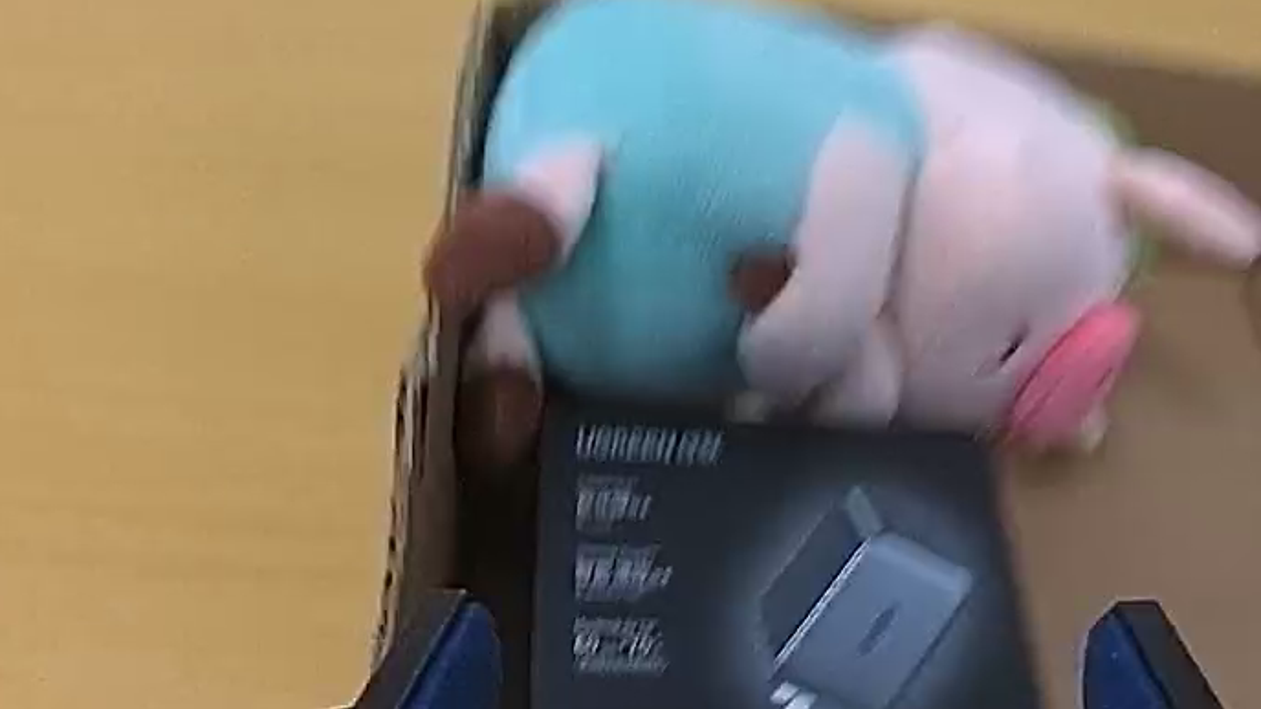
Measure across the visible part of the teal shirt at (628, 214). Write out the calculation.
Real size ≈ 9.8 cm
Endpoints: (532, 334), (795, 10)
Apparent size = √((795 − 532)² + (334 − 10)²) = 417 px
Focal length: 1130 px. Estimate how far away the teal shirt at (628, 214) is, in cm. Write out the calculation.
Distance from the camera = focal length × real size / apparent size = 1130 × 9.8 / 417 = 26.6 cm
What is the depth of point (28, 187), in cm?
31.1
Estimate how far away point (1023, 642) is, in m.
0.227
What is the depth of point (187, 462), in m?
0.267
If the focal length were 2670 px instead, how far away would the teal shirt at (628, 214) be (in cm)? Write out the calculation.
Distance from the camera = focal length × real size / apparent size = 2670 × 9.8 / 417 = 62.7 cm
